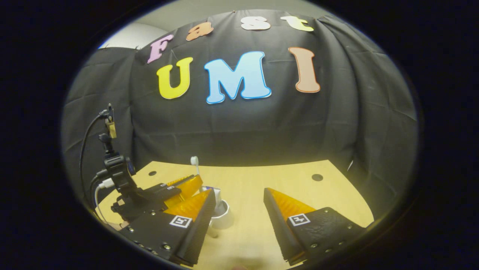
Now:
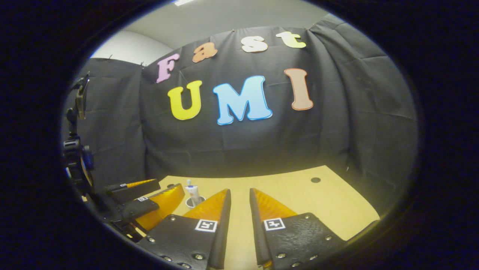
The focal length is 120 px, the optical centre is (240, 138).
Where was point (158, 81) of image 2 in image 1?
[148, 61]
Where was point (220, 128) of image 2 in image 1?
[209, 108]
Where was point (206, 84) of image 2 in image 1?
[198, 61]
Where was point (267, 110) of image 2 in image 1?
[265, 88]
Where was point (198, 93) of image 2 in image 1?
[188, 70]
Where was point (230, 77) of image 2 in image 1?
[225, 53]
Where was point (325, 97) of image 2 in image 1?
[333, 83]
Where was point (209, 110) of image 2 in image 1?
[199, 88]
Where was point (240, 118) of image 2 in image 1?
[232, 96]
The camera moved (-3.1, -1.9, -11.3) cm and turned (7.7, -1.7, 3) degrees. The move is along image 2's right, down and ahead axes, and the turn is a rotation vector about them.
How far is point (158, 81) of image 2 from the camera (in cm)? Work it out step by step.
Same point in image 1: (148, 61)
Lens distortion: too large to triangulate
Estimated depth ≈ 81.3 cm
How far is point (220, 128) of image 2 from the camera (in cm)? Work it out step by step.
Same point in image 1: (209, 108)
Lens distortion: too large to triangulate
Estimated depth ≈ 76.9 cm
